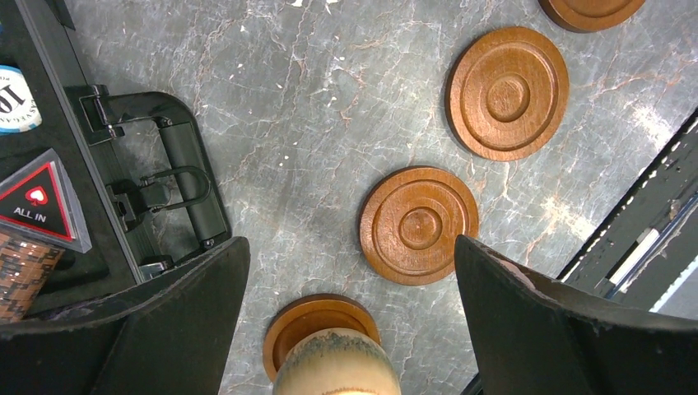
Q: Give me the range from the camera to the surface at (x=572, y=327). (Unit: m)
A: It's roughly 0.068 metres from the lens.
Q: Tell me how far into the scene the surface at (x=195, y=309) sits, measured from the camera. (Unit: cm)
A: Around 9.8 centimetres.
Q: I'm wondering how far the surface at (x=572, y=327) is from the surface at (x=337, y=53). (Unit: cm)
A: roughly 25.8 centimetres
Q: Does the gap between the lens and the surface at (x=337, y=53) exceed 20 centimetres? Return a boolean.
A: true
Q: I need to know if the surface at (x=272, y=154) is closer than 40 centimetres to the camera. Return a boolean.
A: true
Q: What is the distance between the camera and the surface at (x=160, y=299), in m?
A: That's 0.084 metres.
